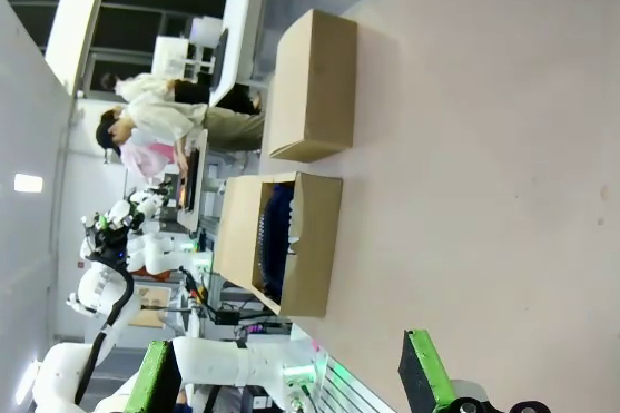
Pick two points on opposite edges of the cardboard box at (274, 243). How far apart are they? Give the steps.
True span ≈ 24.5 cm
Edge pixels: (266, 305), (285, 174)
Apparent span = √((285 - 266)² + (305 - 174)²) = 132 px
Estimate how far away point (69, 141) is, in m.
5.221
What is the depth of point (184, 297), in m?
2.929
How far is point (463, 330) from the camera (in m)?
0.382
